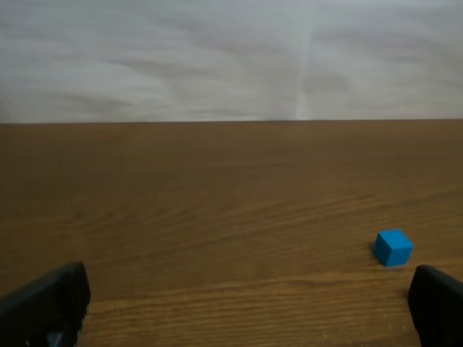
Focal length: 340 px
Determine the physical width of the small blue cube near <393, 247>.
approximately 1.5 in
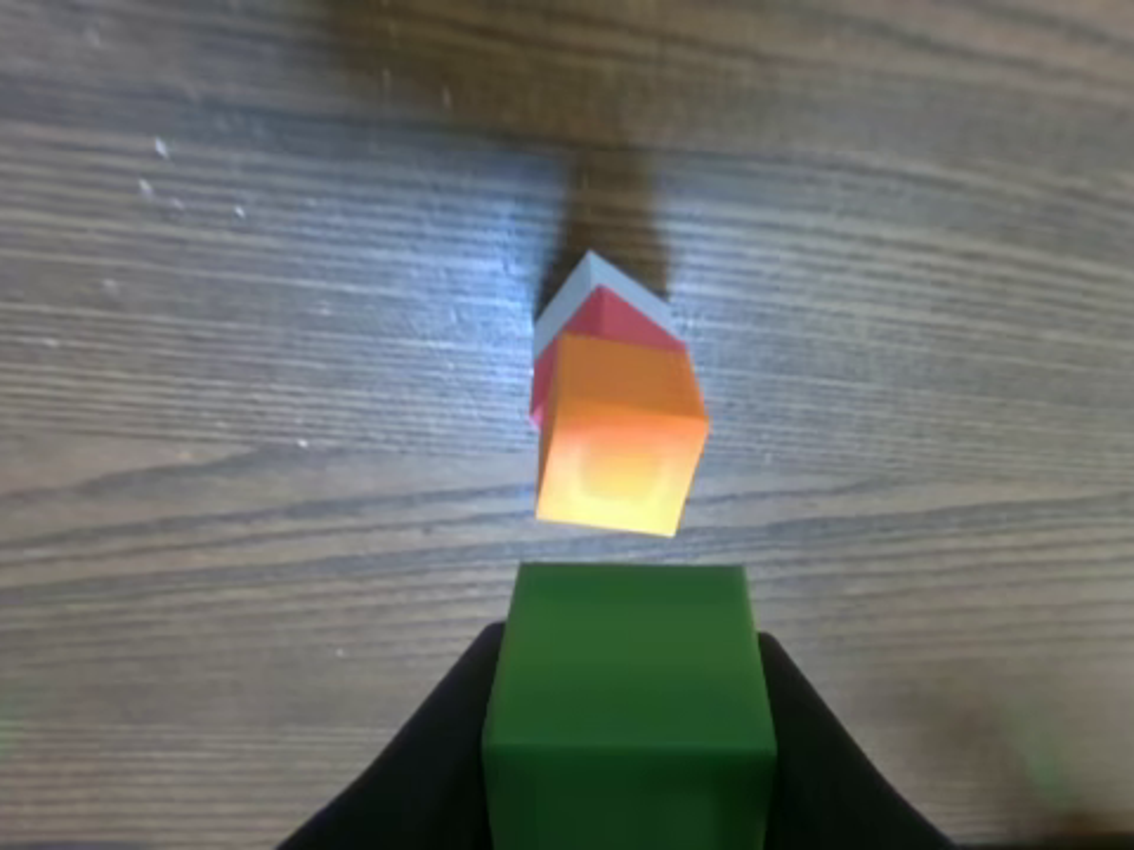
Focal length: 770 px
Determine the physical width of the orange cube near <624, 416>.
approximately 1.1 in
